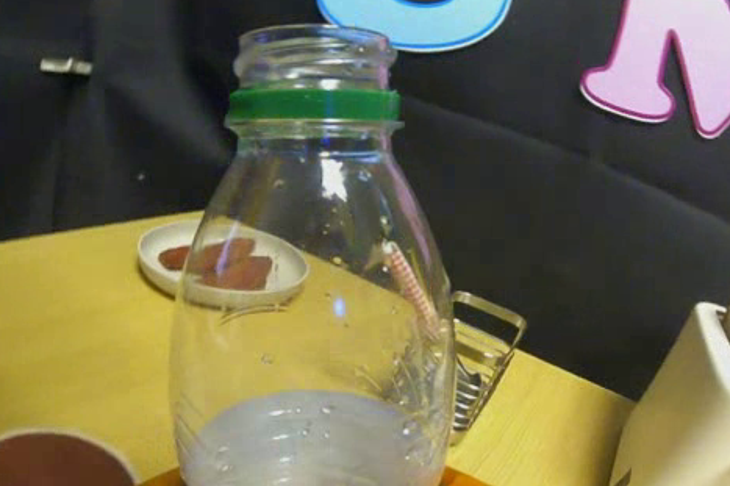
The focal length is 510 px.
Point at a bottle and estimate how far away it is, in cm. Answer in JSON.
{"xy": [314, 363], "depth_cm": 9.1}
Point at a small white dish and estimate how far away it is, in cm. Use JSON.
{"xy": [175, 233], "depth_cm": 65.8}
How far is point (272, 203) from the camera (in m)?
0.091
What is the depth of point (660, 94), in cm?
44.3
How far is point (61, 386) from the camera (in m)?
0.350
